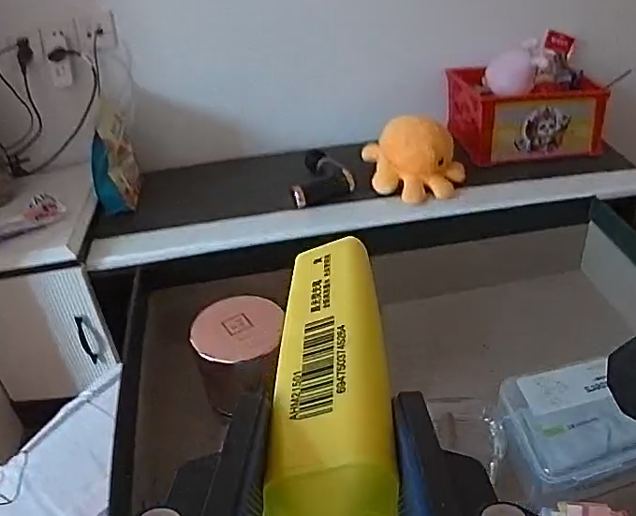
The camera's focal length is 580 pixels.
nearer the camera, point (510,418) or point (545,67) = point (510,418)
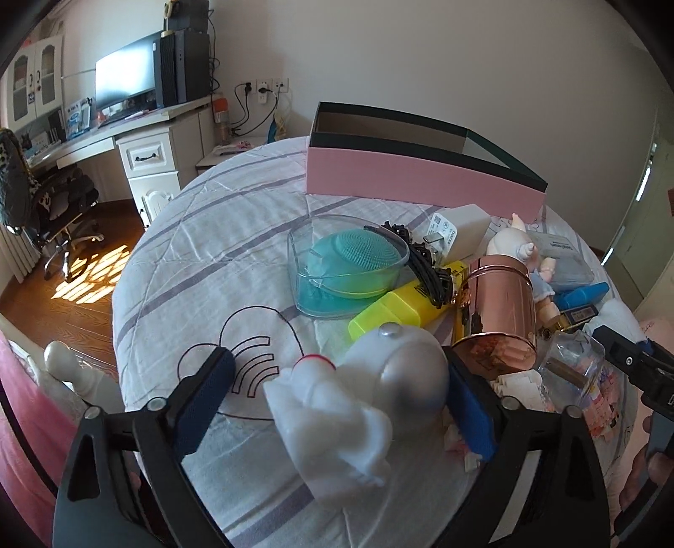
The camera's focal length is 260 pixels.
nearer the camera, point (219,106) or point (342,430) = point (342,430)
